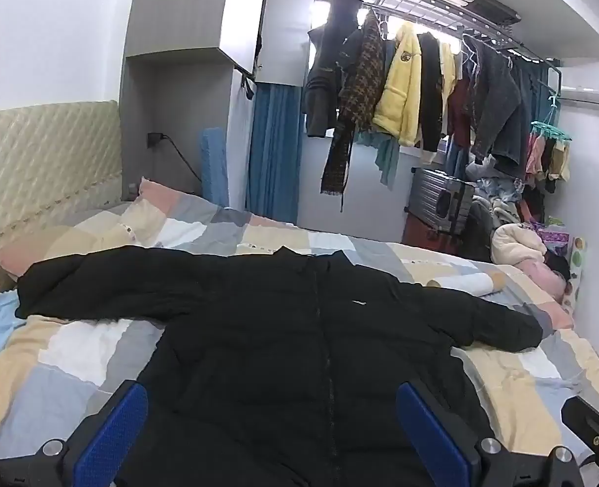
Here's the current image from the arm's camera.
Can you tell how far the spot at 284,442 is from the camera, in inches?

12.4in.

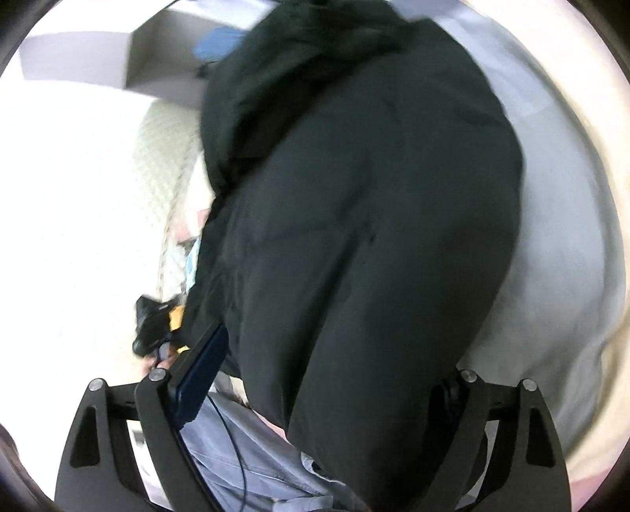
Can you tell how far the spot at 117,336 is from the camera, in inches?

32.3in.

